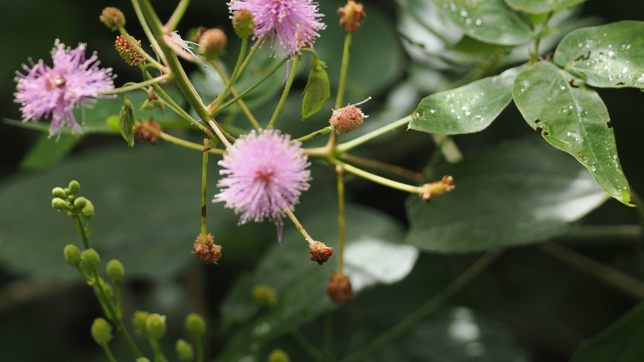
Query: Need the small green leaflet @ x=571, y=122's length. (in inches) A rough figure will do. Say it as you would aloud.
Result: One inch.
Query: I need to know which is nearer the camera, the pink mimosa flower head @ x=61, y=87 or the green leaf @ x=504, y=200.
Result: The pink mimosa flower head.
